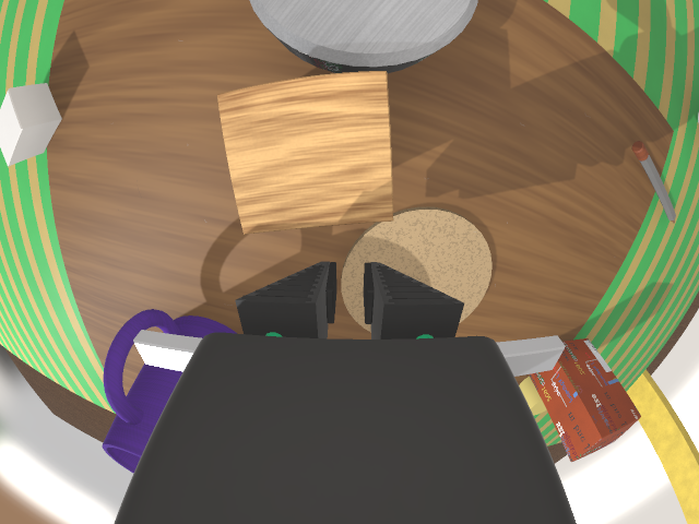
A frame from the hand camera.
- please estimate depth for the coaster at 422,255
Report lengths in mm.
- About 149 millimeters.
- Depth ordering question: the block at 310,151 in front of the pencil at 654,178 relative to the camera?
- Yes.
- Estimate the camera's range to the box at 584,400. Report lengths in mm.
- It's roughly 141 millimeters from the lens.
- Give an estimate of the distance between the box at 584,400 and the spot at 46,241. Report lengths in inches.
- Looks like 17.2 inches.
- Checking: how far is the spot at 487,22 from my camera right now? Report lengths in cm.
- Around 9.1 centimeters.
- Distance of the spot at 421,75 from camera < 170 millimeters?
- Yes.
